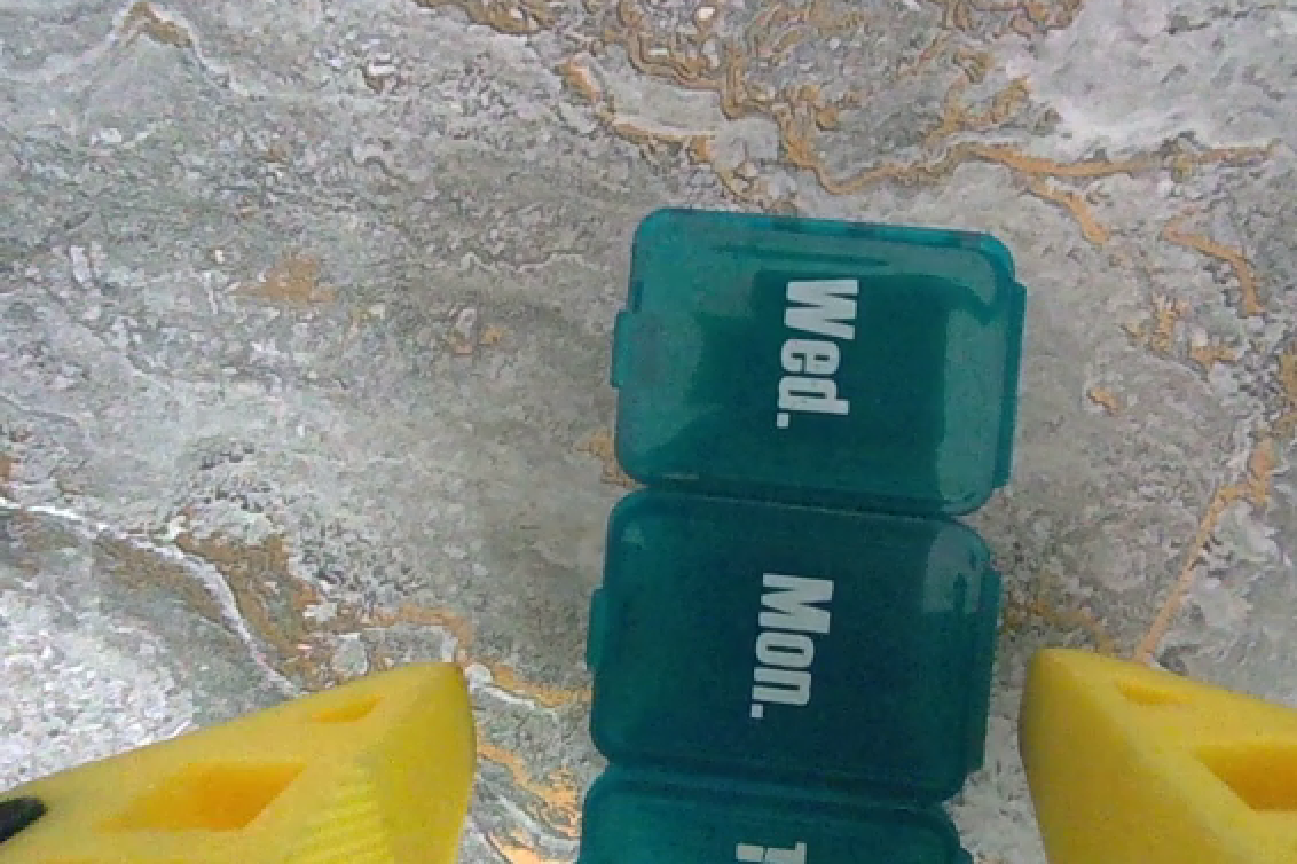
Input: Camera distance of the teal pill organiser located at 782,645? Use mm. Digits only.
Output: 92
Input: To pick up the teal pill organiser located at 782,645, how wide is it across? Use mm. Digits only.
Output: 29
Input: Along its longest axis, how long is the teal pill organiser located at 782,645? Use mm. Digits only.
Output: 42
